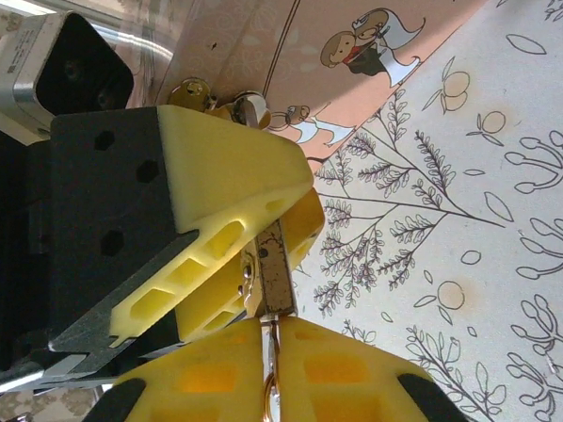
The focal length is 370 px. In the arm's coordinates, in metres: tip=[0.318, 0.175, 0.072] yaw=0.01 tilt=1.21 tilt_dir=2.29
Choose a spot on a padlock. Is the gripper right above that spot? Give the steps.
Padlock: pixel (277, 277)
Going straight down, the gripper lands at: (270, 335)
Offset right in the image ~ 0.006 m
Offset up in the image ~ 0.014 m
Image right, in the arm's axes = (cos(yaw), sin(yaw)) = (cos(0.01), sin(0.01)) = (1.000, 0.010)
Image up, in the arm's axes = (-sin(yaw), cos(yaw)) = (-0.010, 1.000)
Move = offset right * image right + offset up * image up = 0.006 * (1.000, 0.010) + 0.014 * (-0.010, 1.000) = (0.006, 0.014) m
Goal = tip + move = (0.318, 0.175) + (0.006, 0.014) = (0.324, 0.189) m
Distance to move = sqrt(0.006**2 + 0.014**2) = 0.015 m
Lined up (within 0.02 m)? 0.015 < 0.02, so yes
